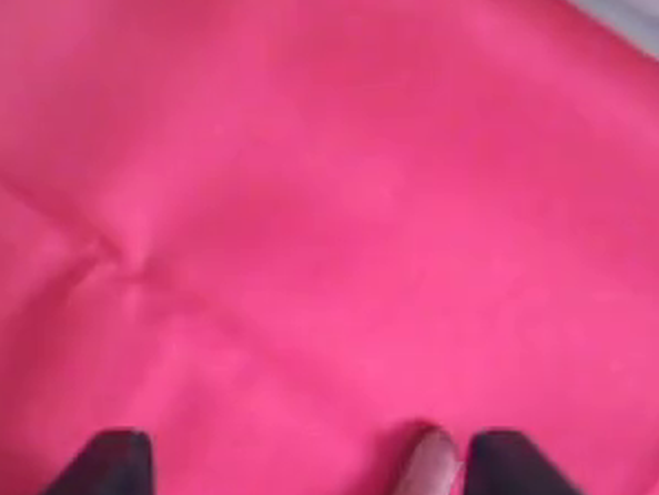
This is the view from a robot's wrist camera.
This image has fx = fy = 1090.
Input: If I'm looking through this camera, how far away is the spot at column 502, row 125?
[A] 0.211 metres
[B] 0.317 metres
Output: [B]
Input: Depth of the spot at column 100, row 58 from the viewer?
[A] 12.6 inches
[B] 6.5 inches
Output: [A]
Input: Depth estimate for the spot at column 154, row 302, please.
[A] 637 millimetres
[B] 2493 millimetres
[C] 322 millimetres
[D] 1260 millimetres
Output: [C]
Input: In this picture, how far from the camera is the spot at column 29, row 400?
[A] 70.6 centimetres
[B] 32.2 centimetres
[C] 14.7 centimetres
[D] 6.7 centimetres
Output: [B]
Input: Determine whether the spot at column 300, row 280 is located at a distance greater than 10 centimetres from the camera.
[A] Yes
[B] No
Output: [A]
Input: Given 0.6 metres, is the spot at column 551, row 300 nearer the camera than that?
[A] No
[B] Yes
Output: [B]
